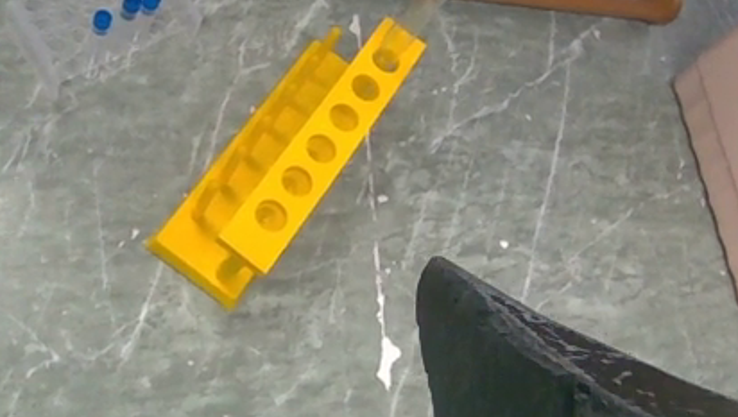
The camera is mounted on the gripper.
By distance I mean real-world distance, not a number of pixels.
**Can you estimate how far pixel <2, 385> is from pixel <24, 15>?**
approximately 26.7 cm

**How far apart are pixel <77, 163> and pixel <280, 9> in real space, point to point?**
approximately 23.1 cm

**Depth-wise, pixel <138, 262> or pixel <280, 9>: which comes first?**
pixel <138, 262>

